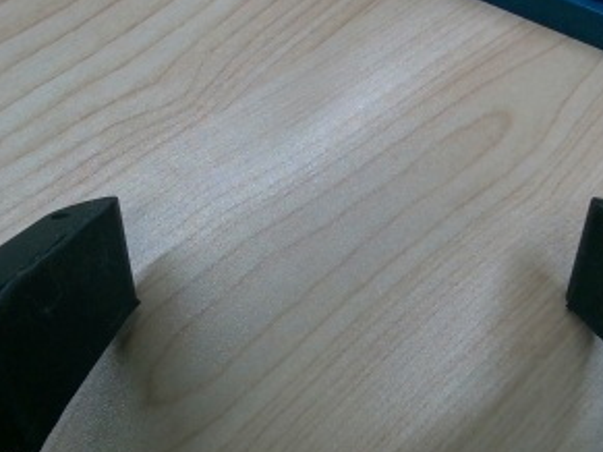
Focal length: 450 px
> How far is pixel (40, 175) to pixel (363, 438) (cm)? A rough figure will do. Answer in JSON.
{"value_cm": 9}
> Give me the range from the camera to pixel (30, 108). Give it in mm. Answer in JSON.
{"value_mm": 116}
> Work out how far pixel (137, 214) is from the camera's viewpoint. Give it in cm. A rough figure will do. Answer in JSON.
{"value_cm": 10}
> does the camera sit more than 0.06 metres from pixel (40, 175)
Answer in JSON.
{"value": true}
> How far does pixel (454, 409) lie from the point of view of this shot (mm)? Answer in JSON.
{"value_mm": 87}
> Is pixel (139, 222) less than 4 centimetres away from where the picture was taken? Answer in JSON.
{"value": false}
